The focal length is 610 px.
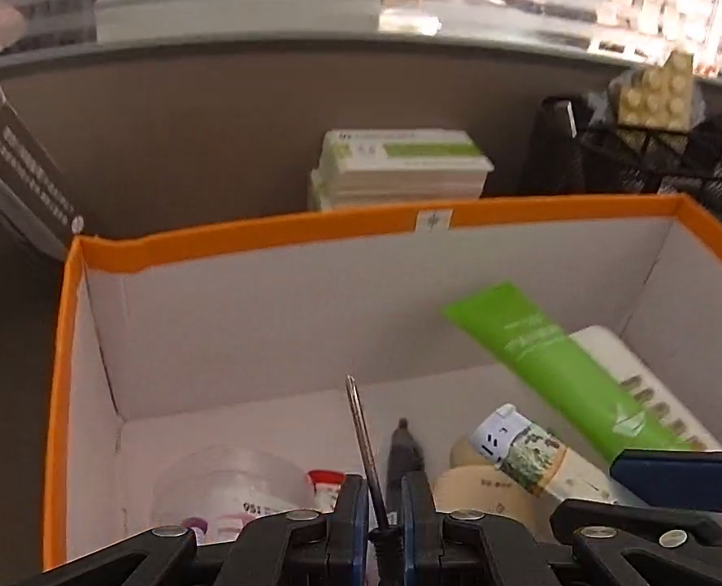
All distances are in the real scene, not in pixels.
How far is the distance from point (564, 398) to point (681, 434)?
0.056 metres

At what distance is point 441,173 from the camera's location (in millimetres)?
355

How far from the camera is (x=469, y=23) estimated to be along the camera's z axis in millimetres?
360

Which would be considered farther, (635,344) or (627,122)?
(627,122)

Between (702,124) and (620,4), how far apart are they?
11.9cm

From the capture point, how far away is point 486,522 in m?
0.099

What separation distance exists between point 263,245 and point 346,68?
0.574 feet

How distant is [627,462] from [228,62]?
298 millimetres

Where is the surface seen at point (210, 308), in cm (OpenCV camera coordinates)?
(-6.1, 0.6, 24.2)

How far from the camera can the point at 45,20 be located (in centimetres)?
29.7

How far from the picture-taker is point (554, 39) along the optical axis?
0.376m

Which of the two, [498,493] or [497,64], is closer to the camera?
[498,493]

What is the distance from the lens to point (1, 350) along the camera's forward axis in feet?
0.997

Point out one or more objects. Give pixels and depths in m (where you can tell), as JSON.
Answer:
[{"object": "desk", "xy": [9, 301], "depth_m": 0.334}, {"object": "thin screwdriver", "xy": [364, 440]}, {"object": "lighter", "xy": [533, 451], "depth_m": 0.185}, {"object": "clear plastic lid", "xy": [228, 483]}, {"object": "box", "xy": [261, 232], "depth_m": 0.226}]

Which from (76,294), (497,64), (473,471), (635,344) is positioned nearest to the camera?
(76,294)

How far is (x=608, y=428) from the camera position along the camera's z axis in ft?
0.667

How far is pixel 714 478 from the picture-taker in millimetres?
148

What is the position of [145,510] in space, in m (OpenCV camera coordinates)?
(-0.094, 0.091, 0.237)
